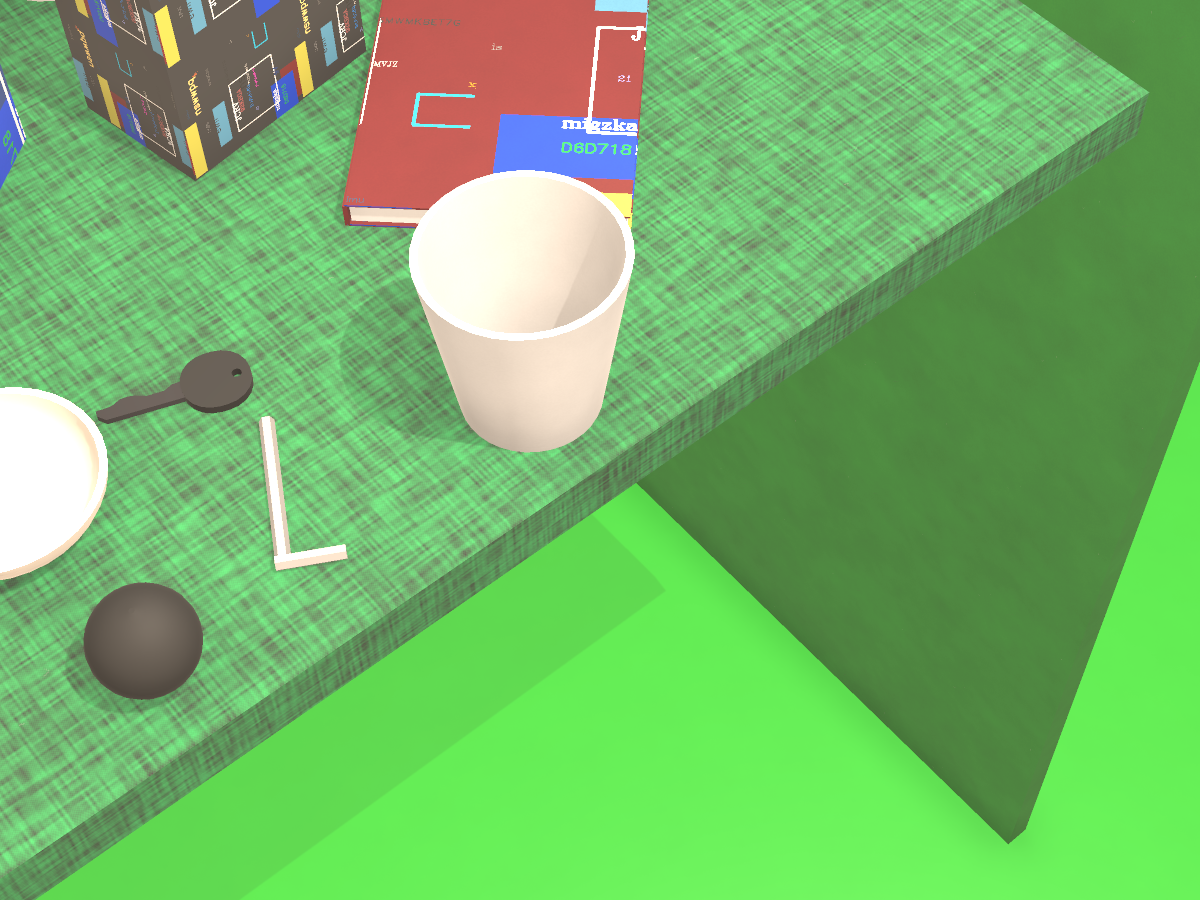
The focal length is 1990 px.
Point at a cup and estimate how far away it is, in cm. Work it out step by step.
Location: (524, 283)
Endpoints: (481, 436), (540, 171)
Span in pixels = √((540 - 481)² + (436 - 171)²) = 271 px
Real span ≈ 10.1 cm
Depth = focal length × real span / span in pixels = 1990 × 10.1 / 271 = 74.2 cm
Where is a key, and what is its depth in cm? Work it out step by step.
Location: (194, 388)
Endpoints: (96, 411), (251, 373)
Span in pixels = √((251 - 96)² + (411 - 373)²) = 160 px
Real span ≈ 6.0 cm
Depth = focal length × real span / span in pixels = 1990 × 6.0 / 160 = 74.6 cm
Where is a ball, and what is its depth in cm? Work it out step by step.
Location: (143, 641)
Endpoints: (101, 683), (185, 599)
Span in pixels = √((185 - 101)² + (683 - 599)²) = 119 px
Real span ≈ 3.9 cm
Depth = focal length × real span / span in pixels = 1990 × 3.9 / 119 = 65.2 cm
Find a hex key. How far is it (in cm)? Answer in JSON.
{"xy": [279, 509], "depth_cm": 72.6}
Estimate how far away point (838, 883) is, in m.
1.586
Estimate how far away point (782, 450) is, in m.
1.544
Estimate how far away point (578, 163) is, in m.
0.816
